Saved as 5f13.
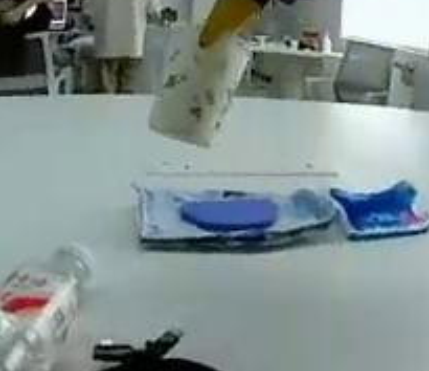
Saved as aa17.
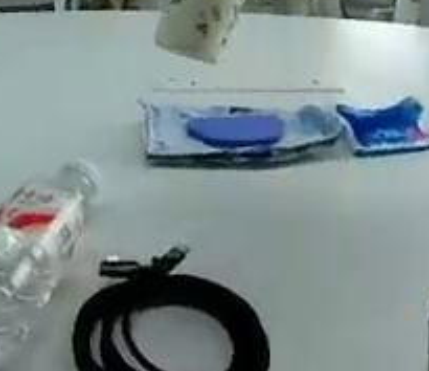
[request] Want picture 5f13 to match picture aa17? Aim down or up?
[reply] down
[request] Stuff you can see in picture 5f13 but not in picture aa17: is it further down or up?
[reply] up
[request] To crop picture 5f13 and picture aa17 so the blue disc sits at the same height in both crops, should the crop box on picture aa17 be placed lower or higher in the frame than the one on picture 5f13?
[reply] higher
